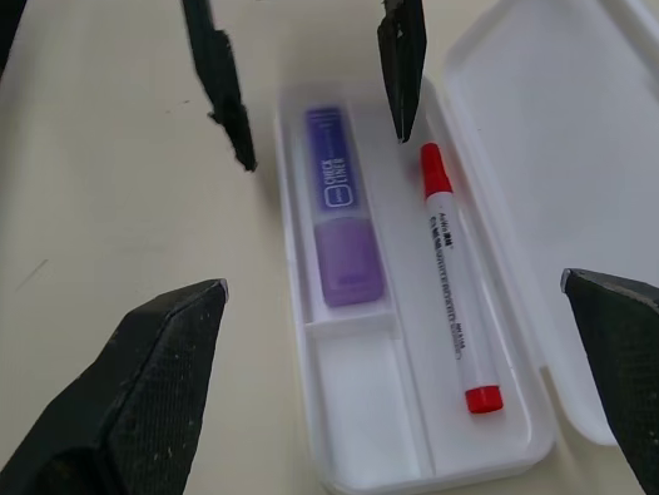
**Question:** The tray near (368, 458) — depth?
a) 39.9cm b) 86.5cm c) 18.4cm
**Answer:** c

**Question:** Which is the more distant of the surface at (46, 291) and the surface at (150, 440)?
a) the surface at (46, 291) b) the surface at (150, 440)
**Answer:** a

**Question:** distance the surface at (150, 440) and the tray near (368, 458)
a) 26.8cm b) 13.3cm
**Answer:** b

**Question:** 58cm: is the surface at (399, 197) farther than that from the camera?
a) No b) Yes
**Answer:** a

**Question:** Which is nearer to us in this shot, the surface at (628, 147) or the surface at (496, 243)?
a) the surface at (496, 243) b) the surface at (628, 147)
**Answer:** b

